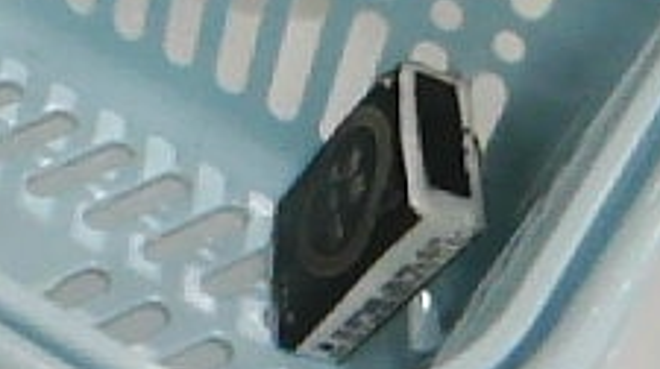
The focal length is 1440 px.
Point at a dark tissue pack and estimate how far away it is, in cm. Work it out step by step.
Location: (382, 209)
Edges: (277, 330), (468, 112)
Apparent size = sqrt((468 - 277)^2 + (330 - 112)^2) = 290 px
True size ≈ 8.2 cm
Depth = focal length * true size / apparent size = 1440 * 8.2 / 290 = 40.7 cm
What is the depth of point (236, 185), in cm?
46.3
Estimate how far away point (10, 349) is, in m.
0.214
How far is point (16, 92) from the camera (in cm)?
47.7
